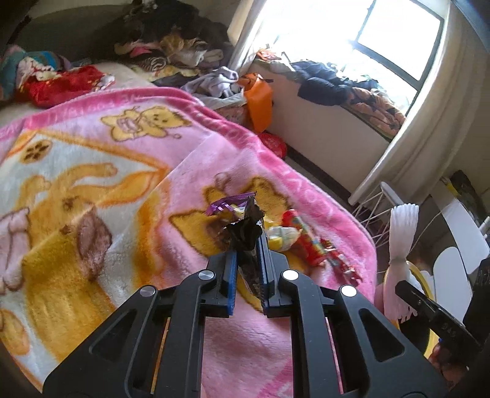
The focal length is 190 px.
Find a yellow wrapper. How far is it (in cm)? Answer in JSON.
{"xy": [280, 235], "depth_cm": 23.5}
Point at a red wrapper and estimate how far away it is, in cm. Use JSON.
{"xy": [310, 241], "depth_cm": 25.0}
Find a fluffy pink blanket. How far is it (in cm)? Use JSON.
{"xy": [128, 172], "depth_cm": 24.8}
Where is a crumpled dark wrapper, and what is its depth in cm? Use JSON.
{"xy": [245, 232], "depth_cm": 10.1}
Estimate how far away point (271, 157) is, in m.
0.40
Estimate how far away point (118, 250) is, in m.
0.15
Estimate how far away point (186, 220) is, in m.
0.23
